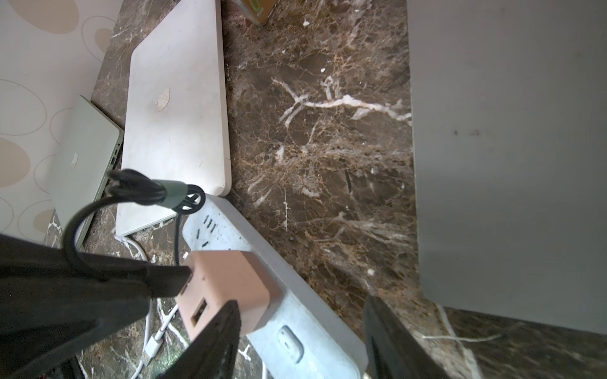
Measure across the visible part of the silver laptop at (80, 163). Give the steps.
Actual size: about 21.1 cm
Endpoints: (58, 218), (102, 113)
Size in the image = sqrt((102 - 58)^2 + (218 - 113)^2) = 114 px
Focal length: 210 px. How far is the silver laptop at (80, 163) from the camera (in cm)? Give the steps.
Depth = focal length * actual size / size in the image = 210 * 21.1 / 114 = 38.9 cm
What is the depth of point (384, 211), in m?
0.140
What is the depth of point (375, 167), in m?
0.148
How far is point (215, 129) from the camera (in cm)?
21.9
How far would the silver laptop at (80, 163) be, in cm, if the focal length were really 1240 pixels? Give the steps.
Depth = focal length * actual size / size in the image = 1240 * 21.1 / 114 = 229.5 cm
